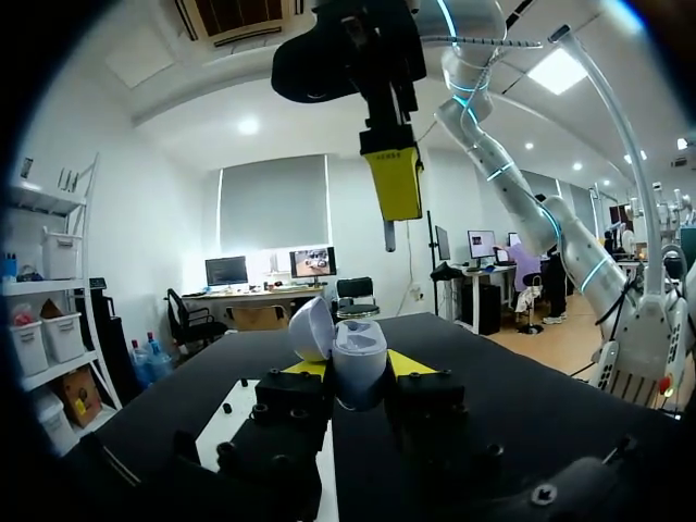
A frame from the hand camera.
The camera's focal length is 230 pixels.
In this picture, how far from the camera is the lavender earbud case at (x=350, y=357)?
[A] 0.05 m
[B] 0.03 m
[C] 0.09 m
[C] 0.09 m
How far apart are pixel (x=488, y=123) and the lavender earbud case at (x=350, y=357) in real space, point to point?
[A] 5.59 m
[B] 2.96 m
[B] 2.96 m
For pixel (x=534, y=169) and pixel (x=252, y=123), how much farther from the camera is the first?
[A] 0.41 m
[B] 0.24 m
[C] 1.19 m
[D] 0.70 m
[C] 1.19 m
Looking at this photo, what's the depth of pixel (x=414, y=270)?
[A] 1.51 m
[B] 2.96 m
[C] 5.79 m
[D] 11.34 m
[B] 2.96 m
Need depth of pixel (x=161, y=271) from the camera.
[A] 1.07 m
[B] 0.65 m
[C] 1.77 m
[C] 1.77 m
Is it more than 2 m from the camera to pixel (x=281, y=209)?
[A] No
[B] Yes
[B] Yes
How far from pixel (x=534, y=169) is pixel (x=252, y=123)?
[A] 19.74 m
[B] 9.45 m
[C] 2.16 m
[D] 4.52 m
[D] 4.52 m
